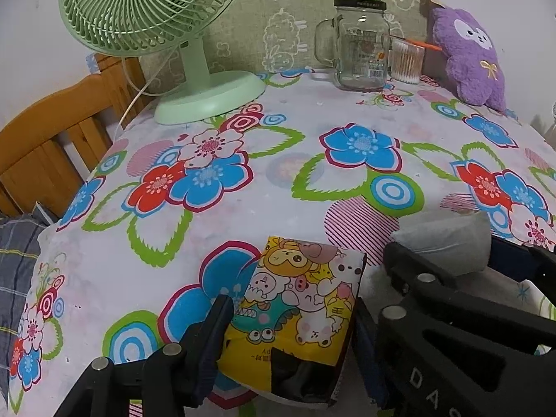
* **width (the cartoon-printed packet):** 1.9in
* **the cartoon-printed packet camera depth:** 4.1in
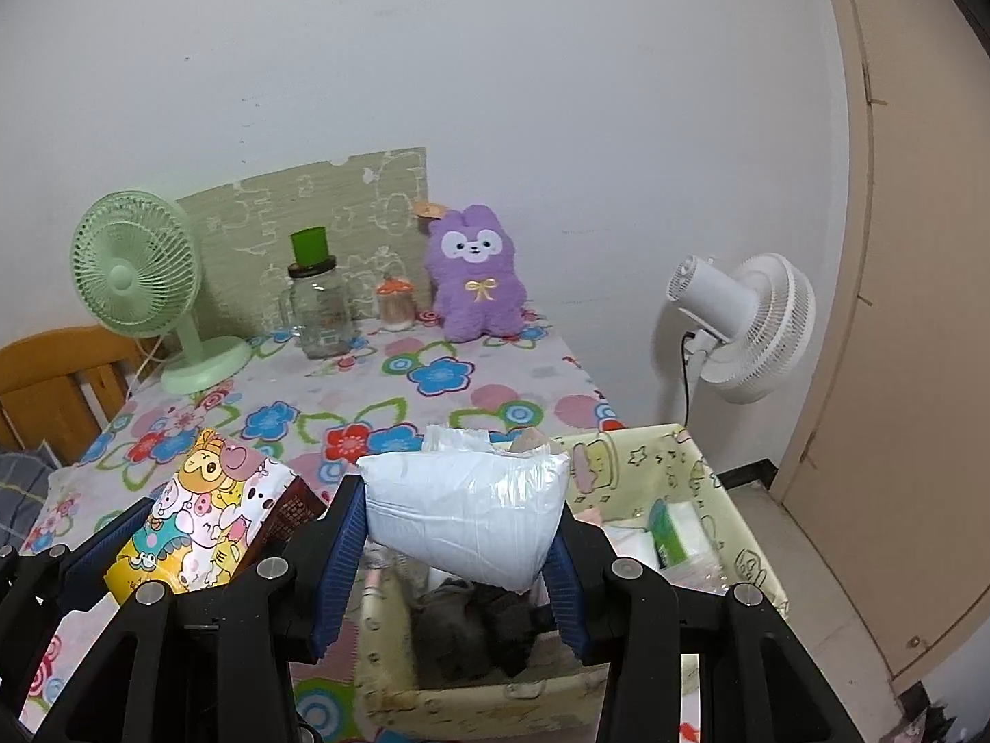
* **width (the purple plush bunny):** 5.0in
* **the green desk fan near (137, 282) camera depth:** 16.9in
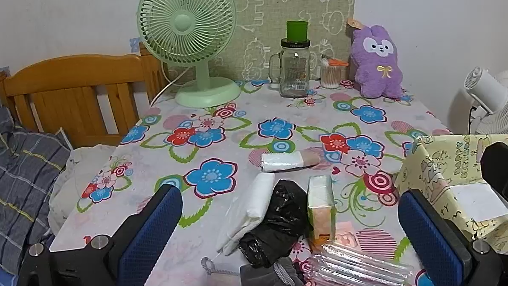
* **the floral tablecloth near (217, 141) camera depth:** 18.9in
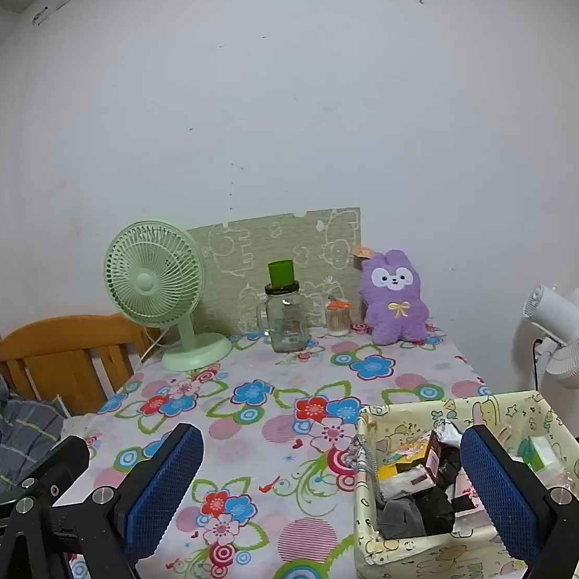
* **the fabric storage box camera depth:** 6.5in
